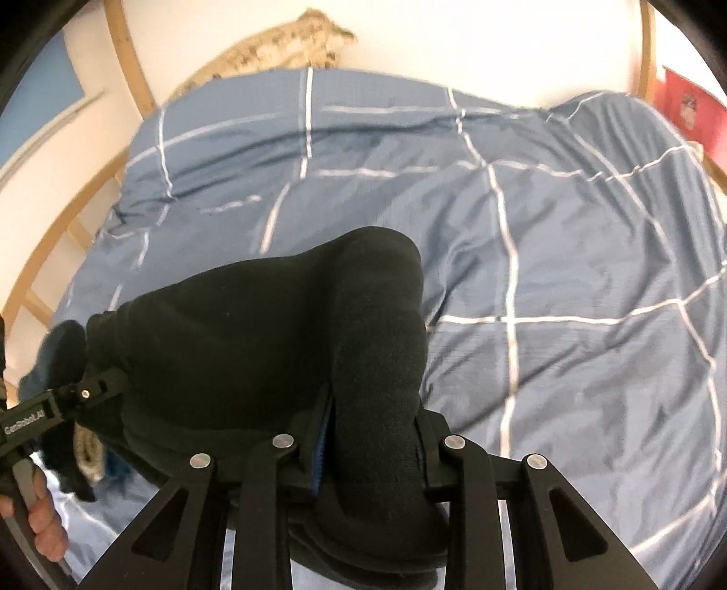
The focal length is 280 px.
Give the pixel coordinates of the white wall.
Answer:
(476, 36)

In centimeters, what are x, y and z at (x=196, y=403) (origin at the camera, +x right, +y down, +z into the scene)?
(-9.7, 5.2, 13.2)

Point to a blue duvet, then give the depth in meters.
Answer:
(568, 237), 0.289 meters

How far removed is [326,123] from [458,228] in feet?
1.180

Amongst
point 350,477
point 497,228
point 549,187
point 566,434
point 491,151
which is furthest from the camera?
point 491,151

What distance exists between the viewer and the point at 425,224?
31.8 centimetres

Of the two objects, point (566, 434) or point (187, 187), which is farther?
point (187, 187)

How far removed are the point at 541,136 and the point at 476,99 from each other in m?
0.202

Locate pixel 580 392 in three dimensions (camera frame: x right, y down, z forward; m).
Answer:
(0.209, 0.079, 0.209)

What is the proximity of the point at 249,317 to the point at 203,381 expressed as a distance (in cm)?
4.7

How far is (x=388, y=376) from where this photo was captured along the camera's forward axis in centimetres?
9.2

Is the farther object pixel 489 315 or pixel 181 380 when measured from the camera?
pixel 489 315

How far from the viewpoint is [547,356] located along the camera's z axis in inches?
9.34

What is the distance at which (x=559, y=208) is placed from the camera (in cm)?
31.4

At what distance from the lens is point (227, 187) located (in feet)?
1.488

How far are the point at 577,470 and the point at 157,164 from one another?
0.852 m

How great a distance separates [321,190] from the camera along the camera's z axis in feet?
1.271

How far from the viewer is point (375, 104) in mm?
468

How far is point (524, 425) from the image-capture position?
0.682 feet
